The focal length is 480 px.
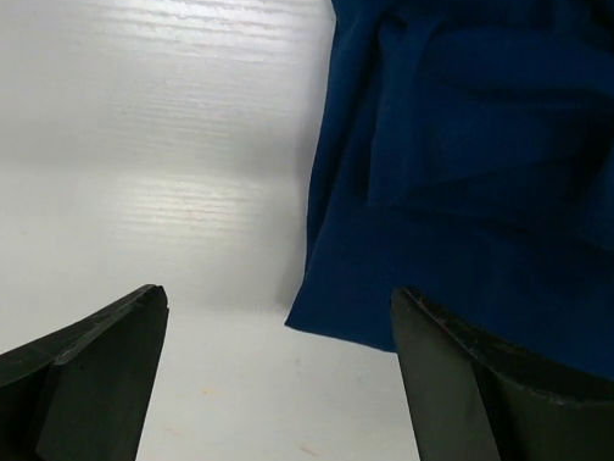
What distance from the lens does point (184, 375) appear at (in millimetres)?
265

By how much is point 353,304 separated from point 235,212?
72 mm

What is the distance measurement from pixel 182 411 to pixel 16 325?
105mm

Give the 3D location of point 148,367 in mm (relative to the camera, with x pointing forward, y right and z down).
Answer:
(129, -44, 38)

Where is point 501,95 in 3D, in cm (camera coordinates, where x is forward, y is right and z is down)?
(18.2, 7.3, -5.1)

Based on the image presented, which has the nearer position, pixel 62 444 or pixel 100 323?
pixel 62 444

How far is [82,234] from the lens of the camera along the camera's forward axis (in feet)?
0.773

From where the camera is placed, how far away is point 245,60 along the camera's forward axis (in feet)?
0.664

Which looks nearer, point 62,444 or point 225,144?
point 62,444

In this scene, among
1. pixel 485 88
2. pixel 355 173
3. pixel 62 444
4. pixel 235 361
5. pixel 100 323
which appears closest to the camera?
pixel 62 444

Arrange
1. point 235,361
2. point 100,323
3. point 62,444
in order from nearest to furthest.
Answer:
1. point 62,444
2. point 100,323
3. point 235,361

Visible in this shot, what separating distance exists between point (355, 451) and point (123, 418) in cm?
20.4

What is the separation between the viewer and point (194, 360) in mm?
261

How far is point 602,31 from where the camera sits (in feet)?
0.591

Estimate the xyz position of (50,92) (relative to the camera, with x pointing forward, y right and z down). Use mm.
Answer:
(210, -115, -62)

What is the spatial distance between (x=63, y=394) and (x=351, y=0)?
6.38 inches

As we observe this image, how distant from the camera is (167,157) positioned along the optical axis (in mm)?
219

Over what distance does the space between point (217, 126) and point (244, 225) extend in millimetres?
48

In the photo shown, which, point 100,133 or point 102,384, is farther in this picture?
point 100,133

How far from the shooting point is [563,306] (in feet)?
0.725

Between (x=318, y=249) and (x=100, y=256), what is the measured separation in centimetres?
11.3

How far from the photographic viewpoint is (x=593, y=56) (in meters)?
0.173

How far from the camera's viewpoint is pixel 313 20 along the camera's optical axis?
19.5 centimetres
